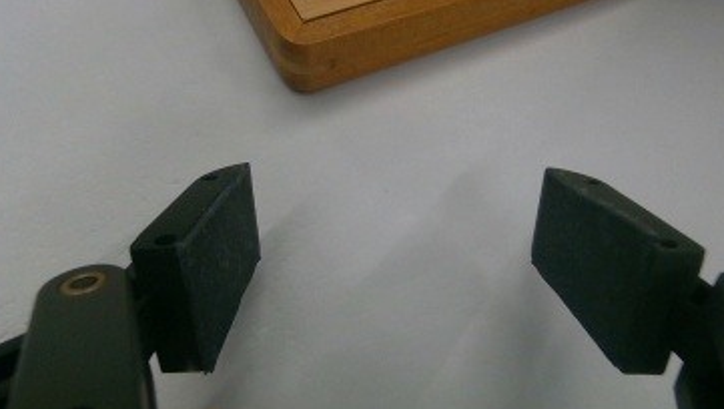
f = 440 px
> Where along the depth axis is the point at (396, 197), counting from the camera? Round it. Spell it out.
twelve centimetres
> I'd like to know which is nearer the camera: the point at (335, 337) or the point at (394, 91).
the point at (335, 337)
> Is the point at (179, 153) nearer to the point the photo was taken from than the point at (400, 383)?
no
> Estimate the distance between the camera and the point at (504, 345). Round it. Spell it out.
eleven centimetres
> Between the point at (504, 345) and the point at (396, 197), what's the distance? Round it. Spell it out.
five centimetres
